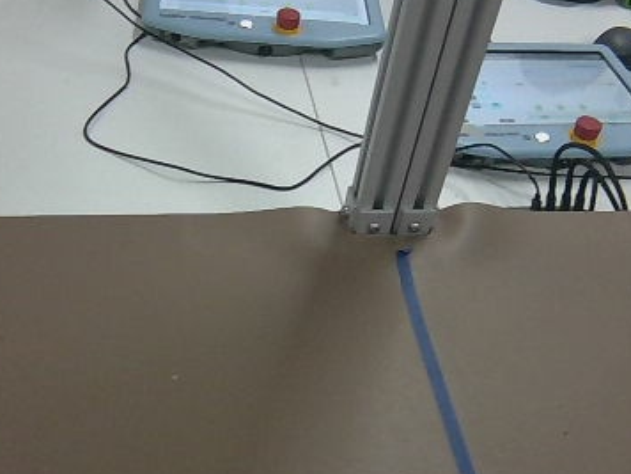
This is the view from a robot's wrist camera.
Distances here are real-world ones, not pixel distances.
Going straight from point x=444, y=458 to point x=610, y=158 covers 533 mm.
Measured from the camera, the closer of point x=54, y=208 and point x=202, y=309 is point x=202, y=309.
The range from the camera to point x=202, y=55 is 1002 mm.
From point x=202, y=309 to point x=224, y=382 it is 63 mm.
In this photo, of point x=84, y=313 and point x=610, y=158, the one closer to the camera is point x=84, y=313.
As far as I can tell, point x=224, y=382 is 516 mm from the camera.
